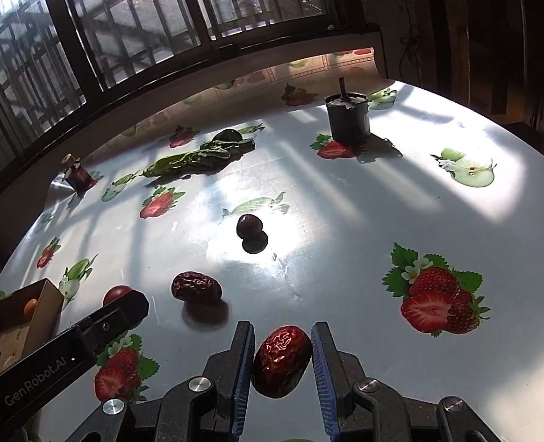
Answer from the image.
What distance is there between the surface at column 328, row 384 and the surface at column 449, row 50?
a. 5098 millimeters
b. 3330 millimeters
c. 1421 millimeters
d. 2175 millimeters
c. 1421 millimeters

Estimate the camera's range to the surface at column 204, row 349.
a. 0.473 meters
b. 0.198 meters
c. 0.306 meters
b. 0.198 meters

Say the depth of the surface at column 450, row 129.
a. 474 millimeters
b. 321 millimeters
b. 321 millimeters

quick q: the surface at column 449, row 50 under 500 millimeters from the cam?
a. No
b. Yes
a. No

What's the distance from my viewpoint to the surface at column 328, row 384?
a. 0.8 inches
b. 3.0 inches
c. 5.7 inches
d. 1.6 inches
b. 3.0 inches

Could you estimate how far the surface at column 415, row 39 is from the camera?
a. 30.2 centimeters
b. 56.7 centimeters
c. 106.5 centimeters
c. 106.5 centimeters

